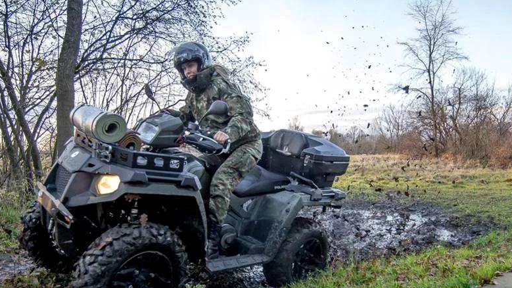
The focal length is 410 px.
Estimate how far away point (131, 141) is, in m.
3.180
